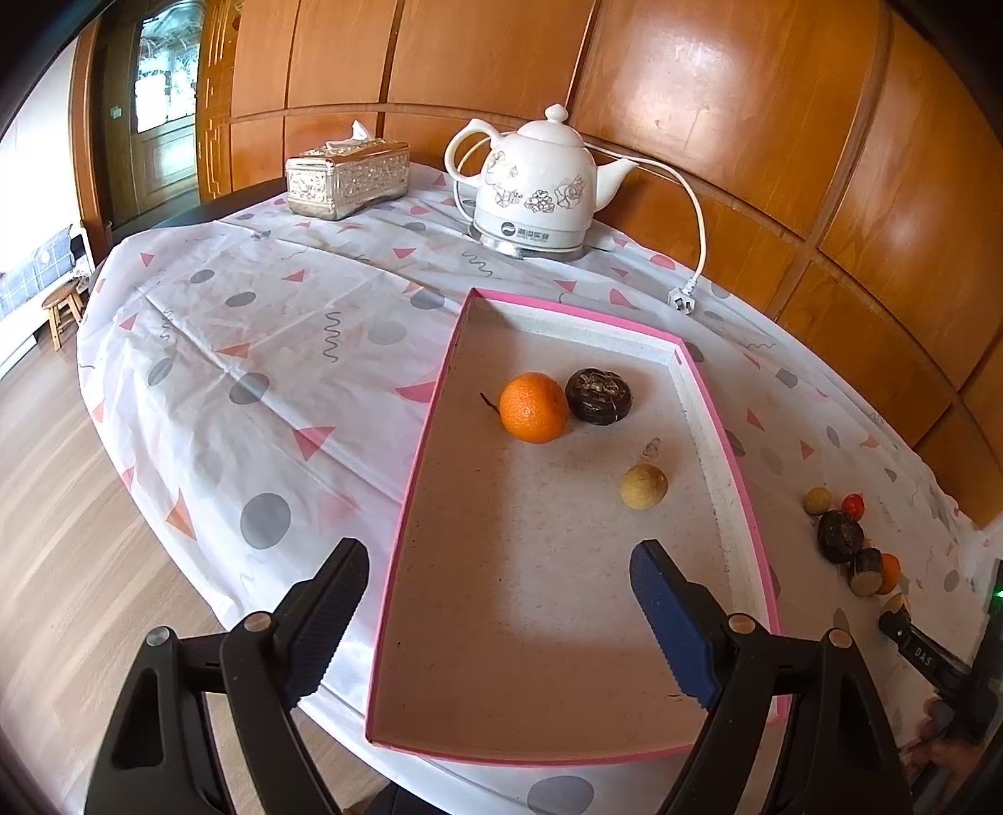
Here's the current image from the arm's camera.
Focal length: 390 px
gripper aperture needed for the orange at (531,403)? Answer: I'd estimate 3.8cm.
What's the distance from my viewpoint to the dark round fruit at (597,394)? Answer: The camera is 23.6cm from the dark round fruit at (597,394).
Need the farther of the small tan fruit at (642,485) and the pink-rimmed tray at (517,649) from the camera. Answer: That's the small tan fruit.
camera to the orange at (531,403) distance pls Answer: The camera is 20.4cm from the orange at (531,403).
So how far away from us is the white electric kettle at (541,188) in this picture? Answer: It's about 35.8cm away.
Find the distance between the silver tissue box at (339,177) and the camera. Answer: 39.8cm from the camera.
